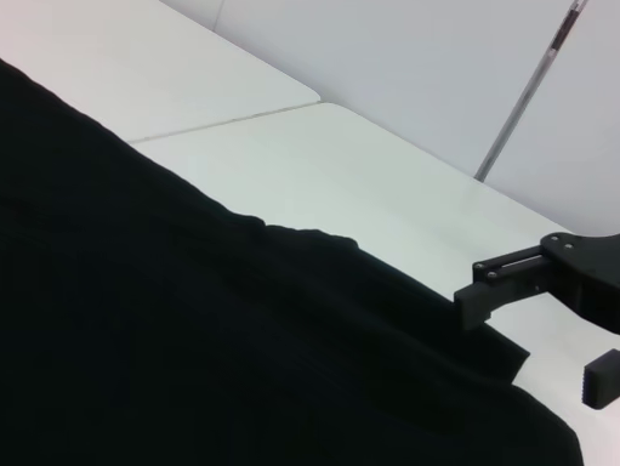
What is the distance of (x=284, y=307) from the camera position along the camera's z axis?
1.453ft

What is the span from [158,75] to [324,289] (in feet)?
1.143

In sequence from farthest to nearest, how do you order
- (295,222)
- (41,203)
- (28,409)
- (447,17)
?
(447,17), (295,222), (41,203), (28,409)

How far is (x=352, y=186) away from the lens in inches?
26.68

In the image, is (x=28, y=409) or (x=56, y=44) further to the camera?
(x=56, y=44)

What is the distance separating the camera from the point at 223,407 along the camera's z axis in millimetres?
351

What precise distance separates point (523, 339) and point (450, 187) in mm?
269

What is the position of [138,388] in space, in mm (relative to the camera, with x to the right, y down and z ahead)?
(-79, 72, 338)

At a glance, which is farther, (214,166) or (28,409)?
(214,166)

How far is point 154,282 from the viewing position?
1.355 ft

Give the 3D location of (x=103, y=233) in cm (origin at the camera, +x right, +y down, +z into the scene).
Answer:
(-12.2, 0.0, 43.4)

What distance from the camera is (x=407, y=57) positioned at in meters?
0.839

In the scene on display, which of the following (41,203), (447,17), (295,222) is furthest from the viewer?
(447,17)

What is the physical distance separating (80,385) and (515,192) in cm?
61.6

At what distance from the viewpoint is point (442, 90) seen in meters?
0.833

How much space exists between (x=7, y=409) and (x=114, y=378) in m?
0.052

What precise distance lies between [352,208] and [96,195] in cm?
24.0

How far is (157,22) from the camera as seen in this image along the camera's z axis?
0.870 meters

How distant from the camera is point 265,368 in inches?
15.29

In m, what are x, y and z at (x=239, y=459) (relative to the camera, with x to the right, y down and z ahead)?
(-0.031, 0.100, 0.327)

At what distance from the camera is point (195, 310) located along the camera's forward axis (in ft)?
1.336

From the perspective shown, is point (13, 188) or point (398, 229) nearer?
point (13, 188)

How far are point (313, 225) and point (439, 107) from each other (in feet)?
1.093
